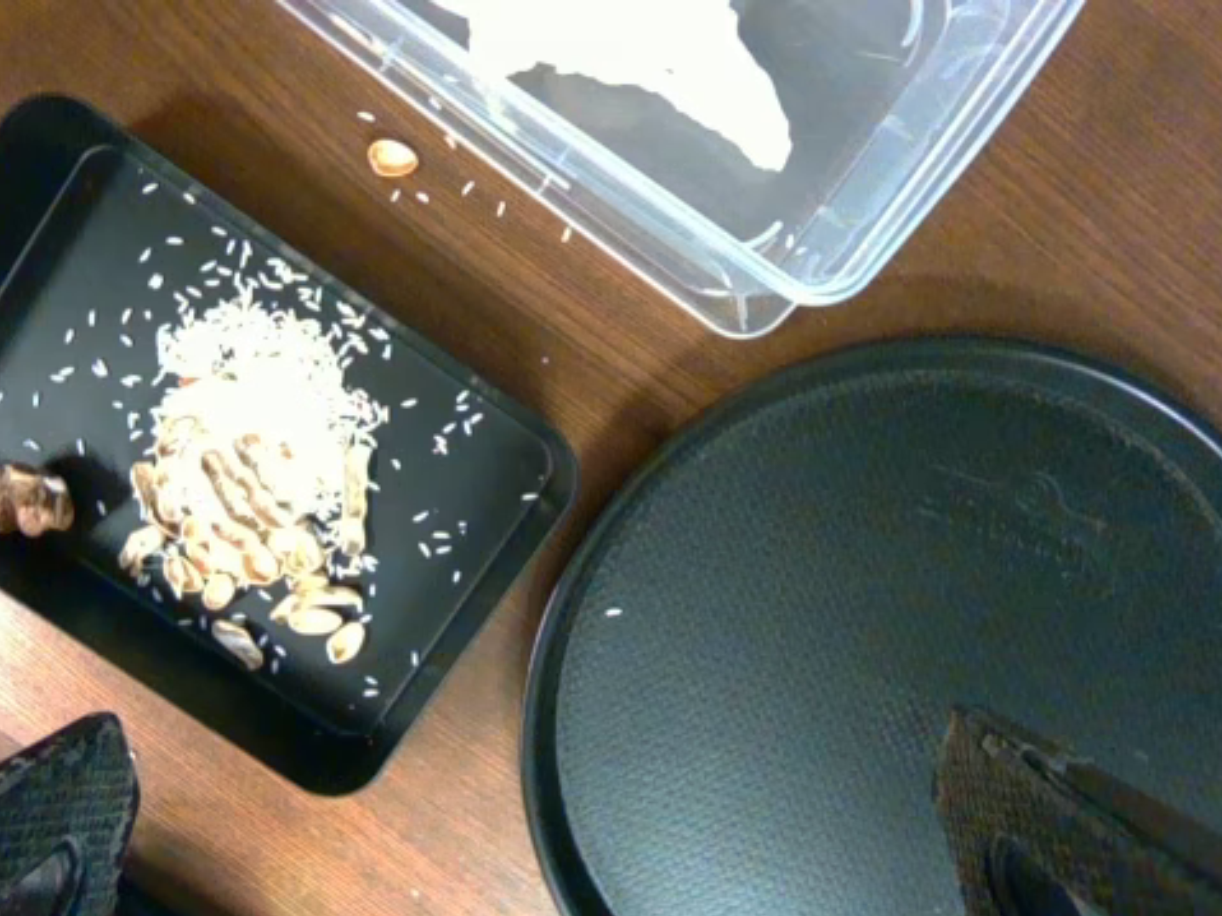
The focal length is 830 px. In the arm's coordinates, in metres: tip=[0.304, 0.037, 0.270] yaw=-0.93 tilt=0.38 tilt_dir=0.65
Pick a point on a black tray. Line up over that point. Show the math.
Black tray: at (72, 200)
Where the gripper would land: (542, 489)
Error right in the image ~ -0.210 m
Error up in the image ~ 0.127 m
Image right, in the arm's axes = (cos(yaw), sin(yaw)) = (cos(-0.93), sin(-0.93)) = (0.598, -0.802)
Image up, in the arm's axes = (-sin(yaw), cos(yaw)) = (0.802, 0.598)
Move = error right * image right + error up * image up = -0.210 * (0.598, -0.802) + 0.127 * (0.802, 0.598) = (-0.024, 0.244) m
Goal = tip + move = (0.304, 0.037) + (-0.024, 0.244) = (0.280, 0.281) m
Distance to move = sqrt((-0.024)**2 + 0.244**2) = 0.245 m
Already lined up (within 0.02 m)? 0.245 >= 0.02, so no
